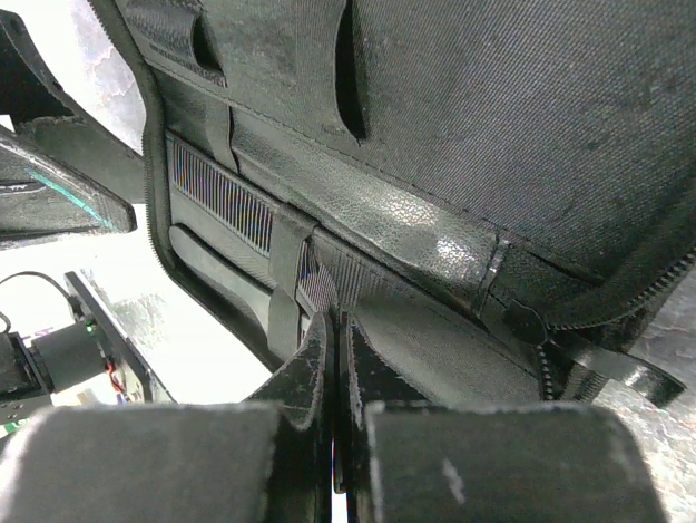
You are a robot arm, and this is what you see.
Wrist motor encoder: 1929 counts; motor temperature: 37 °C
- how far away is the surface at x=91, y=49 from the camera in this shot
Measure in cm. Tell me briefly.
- It's roughly 26.3 cm from the lens.
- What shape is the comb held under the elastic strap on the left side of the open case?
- It is long, straight and narrow, with a row of thin teeth.
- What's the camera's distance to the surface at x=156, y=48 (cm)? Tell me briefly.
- About 17.0 cm from the camera.
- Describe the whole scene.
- An open black case with a zipper around its edge lies on a pale, mottled surface, with elastic loops and a comb inside it. Two dark gripper fingers come in from the bottom, with their tips close together over the case. Other black equipment, some of it with wires, is visible along the left side.
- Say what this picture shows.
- A dark gripper is reaching into an open black zippered case that has a comb held in place by elastic loops.
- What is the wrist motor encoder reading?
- The wrist motor encoder reads 1929 counts.
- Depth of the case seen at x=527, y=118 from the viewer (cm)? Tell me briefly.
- Roughly 7.7 cm.
